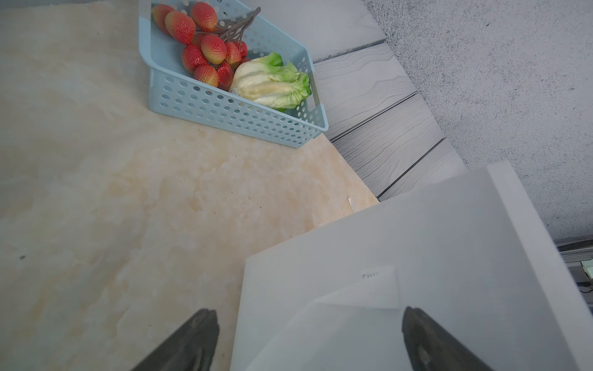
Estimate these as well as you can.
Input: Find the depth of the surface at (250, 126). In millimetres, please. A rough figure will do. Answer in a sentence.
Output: I'd estimate 344 millimeters.
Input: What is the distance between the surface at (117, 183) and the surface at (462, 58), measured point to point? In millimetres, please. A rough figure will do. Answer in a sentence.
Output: That's roughly 623 millimeters.
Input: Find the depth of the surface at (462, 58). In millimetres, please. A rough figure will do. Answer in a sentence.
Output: It's about 426 millimeters away.
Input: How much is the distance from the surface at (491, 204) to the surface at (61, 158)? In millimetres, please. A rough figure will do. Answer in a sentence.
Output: The distance is about 358 millimeters.
